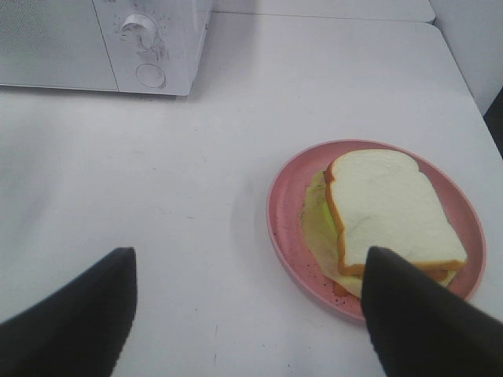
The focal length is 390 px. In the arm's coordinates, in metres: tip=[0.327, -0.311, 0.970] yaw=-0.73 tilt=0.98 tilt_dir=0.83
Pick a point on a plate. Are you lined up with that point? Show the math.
Plate: at (285, 200)
Going straight down, the gripper lands: below the picture
Gap right in the picture ≈ 0.049 m
Gap up in the picture ≈ 0.175 m
Picture right, in the arm's axes = (cos(yaw), sin(yaw)) = (cos(-0.73), sin(-0.73)) = (0.745, -0.667)
Picture up, in the arm's axes = (-sin(yaw), cos(yaw)) = (0.667, 0.745)
Move = gap right × picture right + gap up × picture up = 0.049 × (0.745, -0.667) + 0.175 × (0.667, 0.745) = (0.153, 0.098) m
Target = tip + move = (0.327, -0.311) + (0.153, 0.098) = (0.480, -0.213) m
Distance to move = √(0.153² + 0.098²) = 0.182 m
Lined up (within 0.02 m)? 0.182 ≥ 0.02, so no
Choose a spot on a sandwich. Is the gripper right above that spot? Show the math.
Sandwich: at (372, 198)
Going straight down, the gripper lands: below the picture
Gap right in the picture ≈ 0.124 m
Gap up in the picture ≈ 0.150 m
Picture right, in the arm's axes = (cos(yaw), sin(yaw)) = (cos(-0.73), sin(-0.73)) = (0.745, -0.667)
Picture up, in the arm's axes = (-sin(yaw), cos(yaw)) = (0.667, 0.745)
Move = gap right × picture right + gap up × picture up = 0.124 × (0.745, -0.667) + 0.150 × (0.667, 0.745) = (0.192, 0.029) m
Target = tip + move = (0.327, -0.311) + (0.192, 0.029) = (0.519, -0.282) m
Distance to move = √(0.192² + 0.029²) = 0.194 m
Lined up (within 0.02 m)? 0.194 ≥ 0.02, so no
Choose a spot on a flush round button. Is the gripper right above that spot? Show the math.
Flush round button: at (151, 76)
Going straight down, the gripper lands: below the picture
Gap right in the picture ≈ -0.112 m
Gap up in the picture ≈ 0.343 m
Picture right, in the arm's axes = (cos(yaw), sin(yaw)) = (cos(-0.73), sin(-0.73)) = (0.745, -0.667)
Picture up, in the arm's axes = (-sin(yaw), cos(yaw)) = (0.667, 0.745)
Move = gap right × picture right + gap up × picture up = -0.112 × (0.745, -0.667) + 0.343 × (0.667, 0.745) = (0.145, 0.330) m
Target = tip + move = (0.327, -0.311) + (0.145, 0.330) = (0.472, 0.019) m
Distance to move = √(0.145² + 0.330²) = 0.360 m
Lined up (within 0.02 m)? 0.360 ≥ 0.02, so no
